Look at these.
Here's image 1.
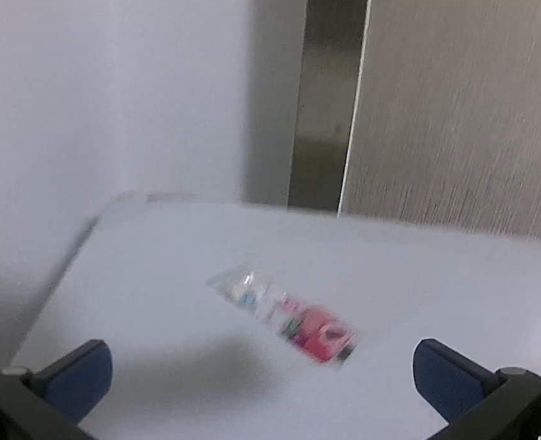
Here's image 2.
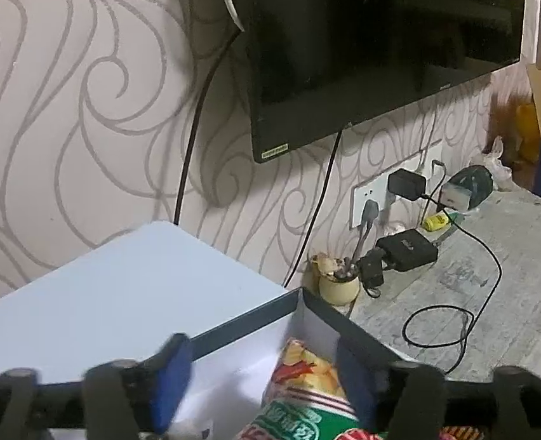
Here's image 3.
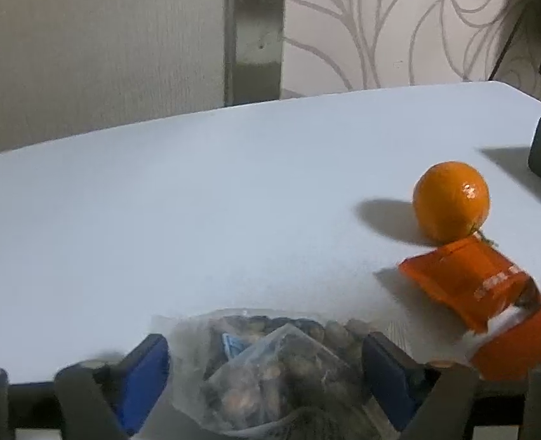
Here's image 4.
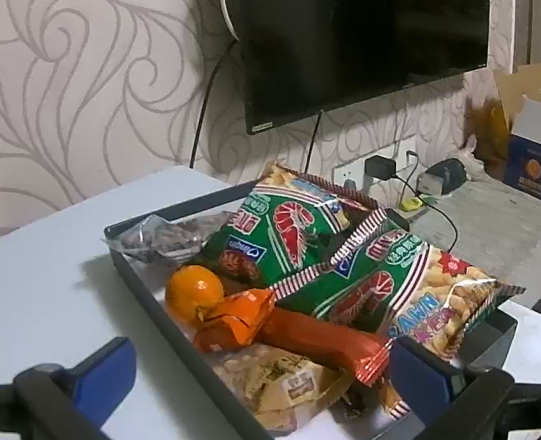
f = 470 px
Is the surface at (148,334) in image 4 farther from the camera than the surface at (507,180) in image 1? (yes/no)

no

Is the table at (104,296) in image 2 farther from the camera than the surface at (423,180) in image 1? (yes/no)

no

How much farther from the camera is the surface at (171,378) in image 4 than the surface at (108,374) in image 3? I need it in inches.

7.6 inches

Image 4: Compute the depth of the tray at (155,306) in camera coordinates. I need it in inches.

roughly 13.0 inches

